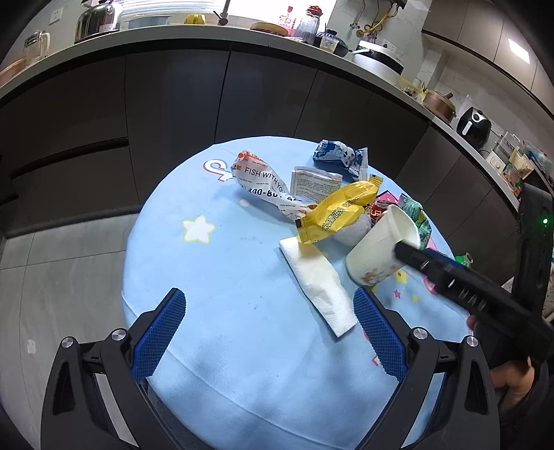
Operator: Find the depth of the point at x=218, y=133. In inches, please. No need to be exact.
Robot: 28 inches
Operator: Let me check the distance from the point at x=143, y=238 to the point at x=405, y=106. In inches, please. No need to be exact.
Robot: 53 inches
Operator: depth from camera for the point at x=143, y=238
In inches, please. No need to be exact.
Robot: 8 inches
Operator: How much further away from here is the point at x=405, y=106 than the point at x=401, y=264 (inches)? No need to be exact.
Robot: 27 inches
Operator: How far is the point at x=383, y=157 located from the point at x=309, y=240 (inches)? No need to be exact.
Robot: 50 inches
